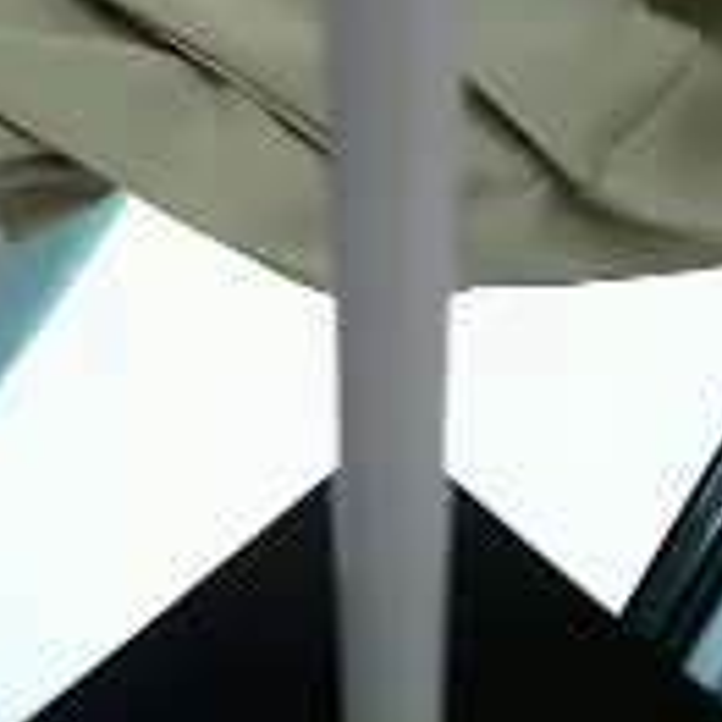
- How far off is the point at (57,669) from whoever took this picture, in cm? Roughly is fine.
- Close to 48cm.
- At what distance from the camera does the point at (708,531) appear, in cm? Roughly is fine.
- The depth is 50cm.
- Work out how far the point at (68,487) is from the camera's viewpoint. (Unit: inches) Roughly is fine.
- About 19in.
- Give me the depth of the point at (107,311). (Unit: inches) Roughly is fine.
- I'd estimate 19in.
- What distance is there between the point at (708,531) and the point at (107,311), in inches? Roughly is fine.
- Straight line: 9in.
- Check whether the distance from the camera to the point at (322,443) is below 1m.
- yes
